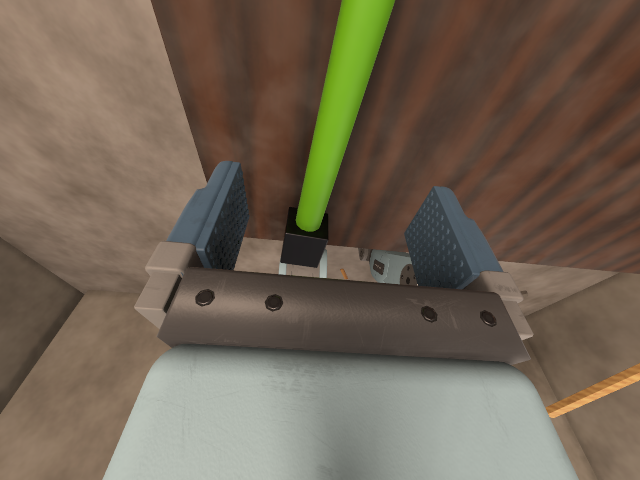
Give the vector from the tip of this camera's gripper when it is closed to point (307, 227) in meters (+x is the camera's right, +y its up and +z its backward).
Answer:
(-0.022, -0.007, -0.133)

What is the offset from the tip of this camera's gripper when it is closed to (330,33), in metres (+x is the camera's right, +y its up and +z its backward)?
(0.000, 0.121, -0.032)

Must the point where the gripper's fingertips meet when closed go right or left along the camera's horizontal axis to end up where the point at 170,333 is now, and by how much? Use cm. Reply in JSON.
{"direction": "left", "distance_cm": 4.2}

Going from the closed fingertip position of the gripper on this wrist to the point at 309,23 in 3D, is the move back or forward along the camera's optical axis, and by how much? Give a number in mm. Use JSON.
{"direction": "forward", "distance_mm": 28}

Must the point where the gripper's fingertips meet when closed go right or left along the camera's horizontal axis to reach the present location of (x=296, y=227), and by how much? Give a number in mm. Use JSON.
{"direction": "left", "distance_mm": 34}

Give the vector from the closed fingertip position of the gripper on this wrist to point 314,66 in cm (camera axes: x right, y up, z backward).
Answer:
(-1.2, 11.0, -4.7)

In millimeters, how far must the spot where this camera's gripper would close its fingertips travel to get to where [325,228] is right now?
147

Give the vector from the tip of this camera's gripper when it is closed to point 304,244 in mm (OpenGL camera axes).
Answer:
(-26, -26, -143)

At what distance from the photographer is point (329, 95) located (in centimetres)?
16.5

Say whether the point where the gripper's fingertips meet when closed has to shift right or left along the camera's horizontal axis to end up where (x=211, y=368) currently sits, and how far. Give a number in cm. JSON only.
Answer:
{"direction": "left", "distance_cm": 3.1}

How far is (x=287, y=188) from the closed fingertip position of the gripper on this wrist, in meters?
0.15

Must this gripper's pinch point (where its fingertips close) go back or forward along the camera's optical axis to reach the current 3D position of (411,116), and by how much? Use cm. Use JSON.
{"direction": "forward", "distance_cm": 7.3}

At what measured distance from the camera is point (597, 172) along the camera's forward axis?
0.24 metres

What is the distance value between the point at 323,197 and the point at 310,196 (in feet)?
0.04

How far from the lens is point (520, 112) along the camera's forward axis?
198mm

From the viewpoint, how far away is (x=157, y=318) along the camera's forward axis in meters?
0.07

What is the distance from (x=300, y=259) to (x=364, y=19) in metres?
0.23

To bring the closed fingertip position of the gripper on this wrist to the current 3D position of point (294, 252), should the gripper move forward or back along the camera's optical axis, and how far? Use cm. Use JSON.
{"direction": "forward", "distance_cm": 15.5}

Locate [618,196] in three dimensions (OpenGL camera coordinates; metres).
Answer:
(0.336, 0.049, -0.265)
